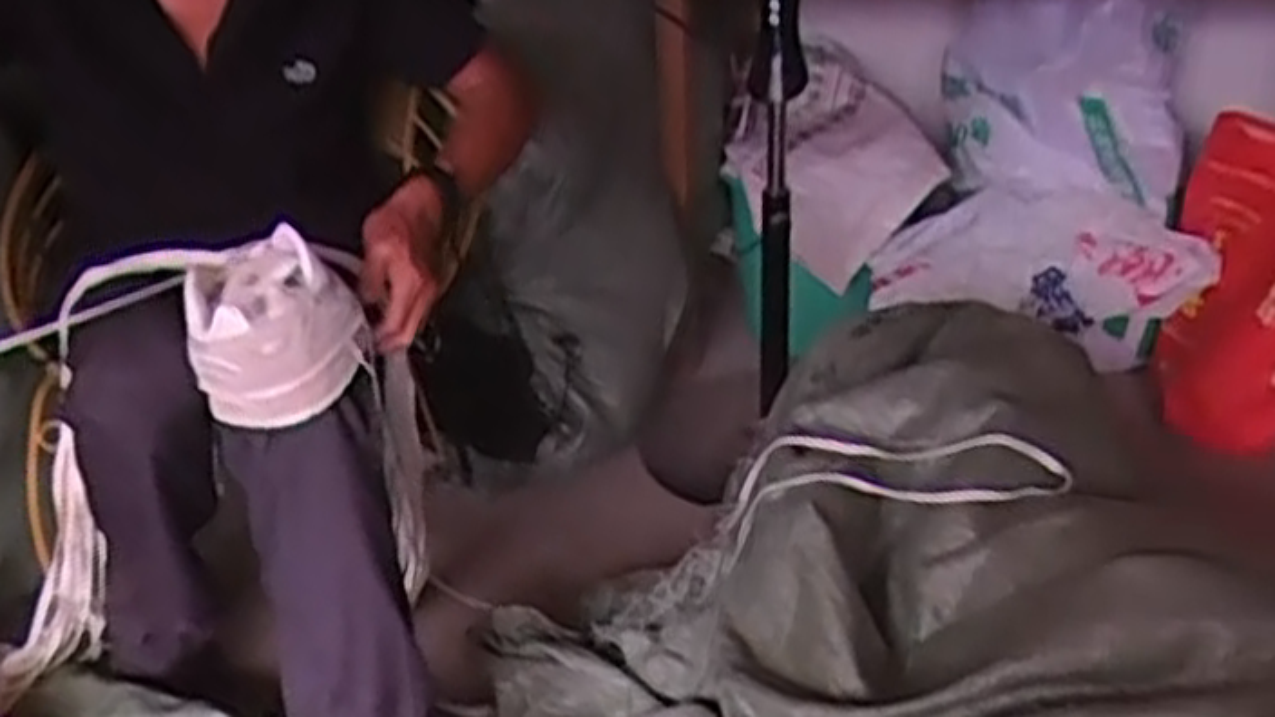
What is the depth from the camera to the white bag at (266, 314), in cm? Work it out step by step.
Opposite edges: (280, 224), (280, 429)
Physical size across the line of sight ≈ 17.2 cm
Size in the image = 429 - 224 = 205 px
Focal length ≈ 1320 px
Depth = focal length · physical size / size in the image = 1320 · 17.2 / 205 = 110.8 cm
